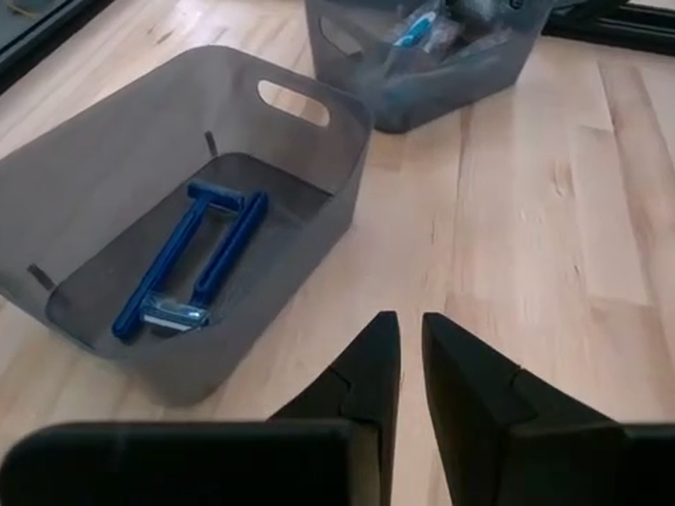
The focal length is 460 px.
Measured from the camera, the spot at pixel x=120, y=378 is 0.249 m away.
The estimated depth of the dark bin seen at x=170, y=211 from the camera is 0.321 m.
The picture puts the spot at pixel x=453, y=404 at a depth of 0.078 m.
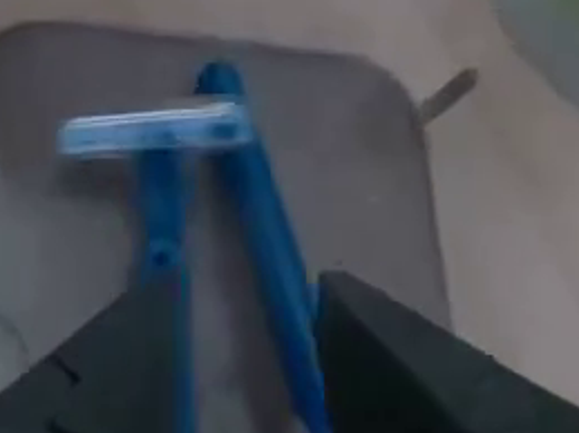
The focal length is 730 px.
Measured from the camera, the blue razors seen at x=157, y=213 are 0.162 m away.
The estimated depth of the spot at pixel x=361, y=349 from the camera is 0.087 m.
The picture puts the spot at pixel x=472, y=85 at a depth of 0.200 m.
